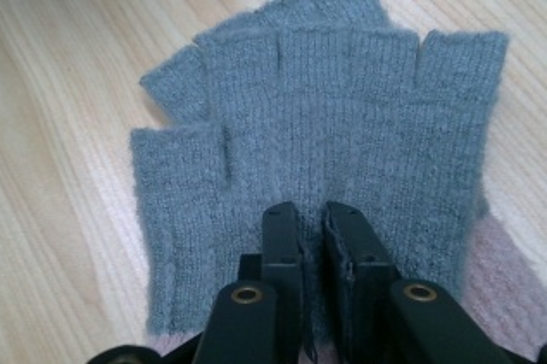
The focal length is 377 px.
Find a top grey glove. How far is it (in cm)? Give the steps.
Pixel: (318, 137)
Edge pixels: (135, 175), (483, 145)
Span in the image = √((483 − 135)² + (175 − 145)²) = 349 px
Real span ≈ 10.1 cm
Depth = focal length × real span ÷ span in the image = 377 × 10.1 ÷ 349 = 10.9 cm
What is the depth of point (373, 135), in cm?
10.9
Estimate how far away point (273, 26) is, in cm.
12.4
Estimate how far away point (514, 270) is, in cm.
12.3
